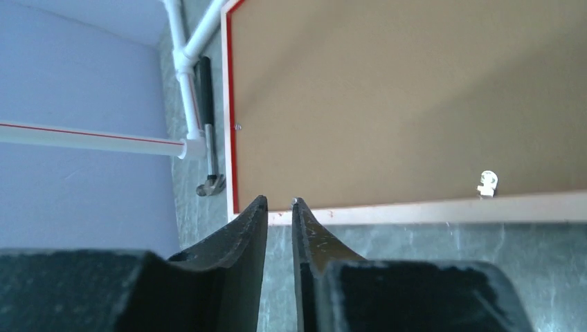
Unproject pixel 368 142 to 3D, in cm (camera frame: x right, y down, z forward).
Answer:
(7.2, -2.4, 28.4)

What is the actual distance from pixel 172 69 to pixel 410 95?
577mm

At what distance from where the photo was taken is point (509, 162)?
0.20 m

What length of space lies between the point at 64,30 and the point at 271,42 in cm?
53.8

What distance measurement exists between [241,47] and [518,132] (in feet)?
1.25

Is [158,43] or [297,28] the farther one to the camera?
[158,43]

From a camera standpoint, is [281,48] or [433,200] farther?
[281,48]

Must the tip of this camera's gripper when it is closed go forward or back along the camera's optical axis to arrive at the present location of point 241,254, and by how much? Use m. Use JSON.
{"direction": "back", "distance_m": 0.071}

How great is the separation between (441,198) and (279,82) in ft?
0.80

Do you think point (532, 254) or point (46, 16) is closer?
point (532, 254)

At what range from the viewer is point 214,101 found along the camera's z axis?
1.686 ft

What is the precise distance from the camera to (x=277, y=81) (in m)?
0.39

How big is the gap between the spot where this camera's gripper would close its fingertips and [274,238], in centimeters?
24.2

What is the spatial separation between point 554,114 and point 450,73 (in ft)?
0.24

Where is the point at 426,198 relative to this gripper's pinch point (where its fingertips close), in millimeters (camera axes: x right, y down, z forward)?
(114, 7, 92)

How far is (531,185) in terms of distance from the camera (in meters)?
0.19

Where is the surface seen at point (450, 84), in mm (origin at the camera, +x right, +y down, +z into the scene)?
(124, -65, 232)

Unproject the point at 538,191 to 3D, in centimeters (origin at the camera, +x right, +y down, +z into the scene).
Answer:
(15.7, 1.5, 18.8)

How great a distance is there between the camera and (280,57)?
386 millimetres

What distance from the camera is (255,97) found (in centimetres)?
42.4

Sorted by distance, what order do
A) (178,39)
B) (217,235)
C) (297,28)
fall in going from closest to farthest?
(217,235) → (297,28) → (178,39)

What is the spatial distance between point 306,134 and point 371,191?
107 mm

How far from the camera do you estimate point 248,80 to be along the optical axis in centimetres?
43.8

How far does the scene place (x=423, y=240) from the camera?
242 millimetres

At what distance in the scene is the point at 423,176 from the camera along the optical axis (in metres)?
0.24

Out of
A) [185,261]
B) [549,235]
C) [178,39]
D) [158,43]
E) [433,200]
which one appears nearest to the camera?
[185,261]

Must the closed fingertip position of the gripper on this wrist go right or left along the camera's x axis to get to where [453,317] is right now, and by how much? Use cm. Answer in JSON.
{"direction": "right", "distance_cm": 2.2}
